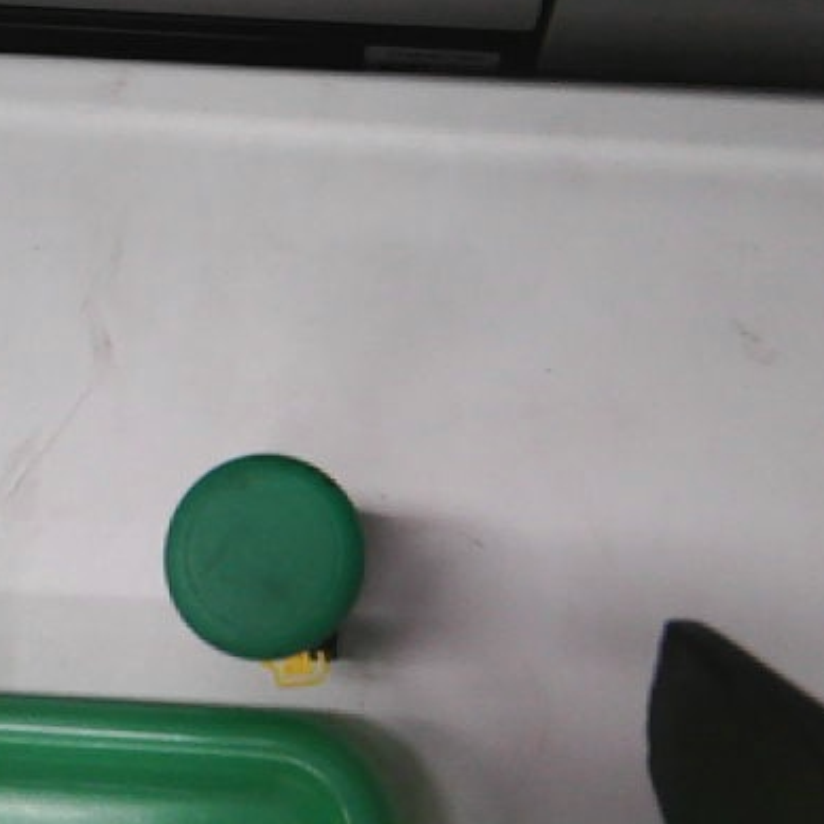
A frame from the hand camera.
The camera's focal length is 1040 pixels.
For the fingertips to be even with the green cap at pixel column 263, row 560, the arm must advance 0.076 m.
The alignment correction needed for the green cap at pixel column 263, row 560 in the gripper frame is 0.012 m left and 0.020 m down.
